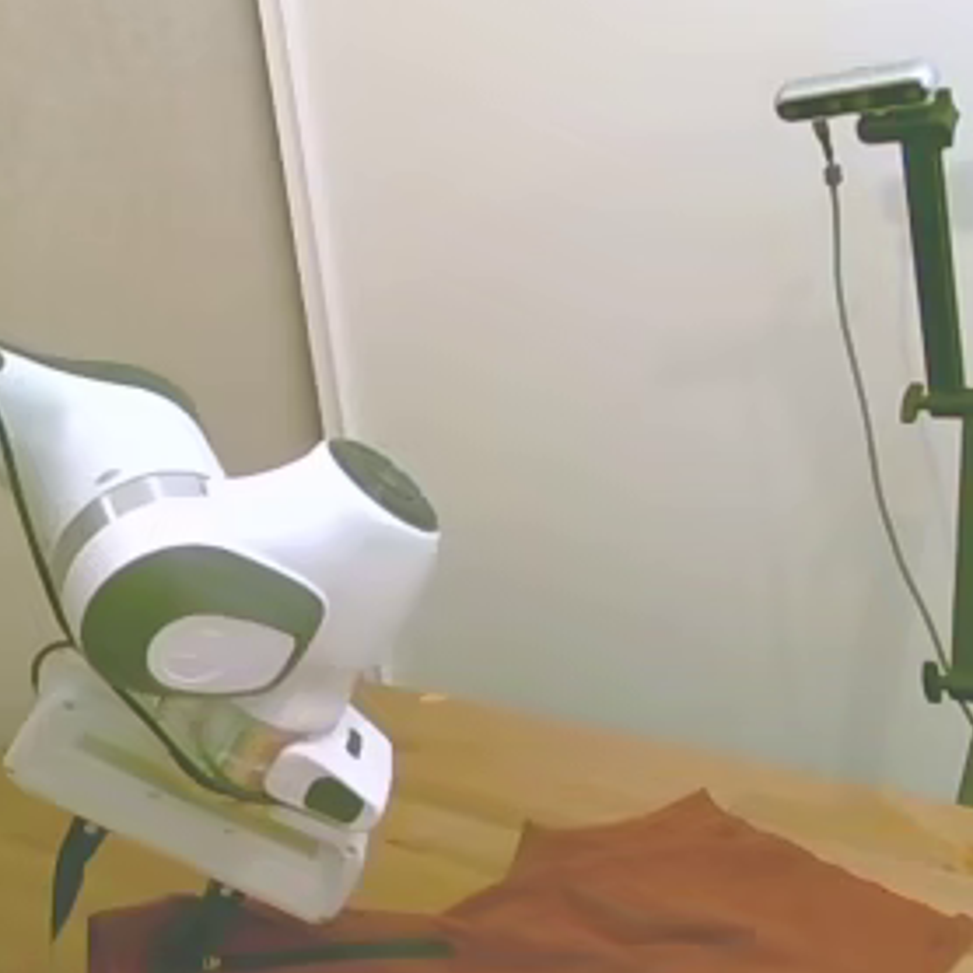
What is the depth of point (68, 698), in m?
0.71
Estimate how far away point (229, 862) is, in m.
0.75
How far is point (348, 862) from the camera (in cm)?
73.9
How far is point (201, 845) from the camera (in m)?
0.75
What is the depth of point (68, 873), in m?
0.77
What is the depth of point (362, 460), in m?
0.67
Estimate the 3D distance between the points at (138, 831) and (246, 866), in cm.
6.2
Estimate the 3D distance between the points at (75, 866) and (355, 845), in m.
0.16
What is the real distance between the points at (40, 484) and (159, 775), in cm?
17.7
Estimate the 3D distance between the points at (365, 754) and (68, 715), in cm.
15.8
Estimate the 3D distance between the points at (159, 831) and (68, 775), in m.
0.06
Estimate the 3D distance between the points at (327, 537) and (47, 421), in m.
0.15
